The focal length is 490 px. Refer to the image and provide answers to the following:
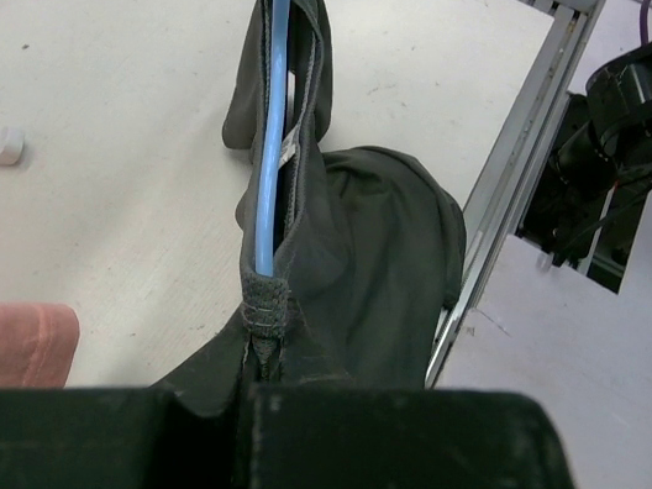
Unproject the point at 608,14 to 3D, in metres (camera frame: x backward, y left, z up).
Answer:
(-0.633, -0.353, 0.289)

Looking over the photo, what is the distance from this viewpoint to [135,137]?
1.546ft

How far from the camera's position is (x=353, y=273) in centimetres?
41.9

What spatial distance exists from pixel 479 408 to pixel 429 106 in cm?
54.1

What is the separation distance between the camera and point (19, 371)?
21.3 centimetres

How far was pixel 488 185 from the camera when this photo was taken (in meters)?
0.516

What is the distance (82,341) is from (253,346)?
0.348 meters

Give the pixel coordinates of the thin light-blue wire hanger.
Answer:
(271,137)

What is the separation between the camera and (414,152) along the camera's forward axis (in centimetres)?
51.4

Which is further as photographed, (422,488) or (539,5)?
(539,5)

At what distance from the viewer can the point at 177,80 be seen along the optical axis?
50.4 centimetres

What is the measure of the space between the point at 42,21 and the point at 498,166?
0.516m

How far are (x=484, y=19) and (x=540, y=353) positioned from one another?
1.326ft

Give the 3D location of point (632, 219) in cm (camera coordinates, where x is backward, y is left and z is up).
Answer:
(-53.0, -32.2, 2.7)

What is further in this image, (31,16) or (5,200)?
(31,16)

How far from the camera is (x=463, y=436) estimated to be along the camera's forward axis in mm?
34

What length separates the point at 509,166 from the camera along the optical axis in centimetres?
53.0
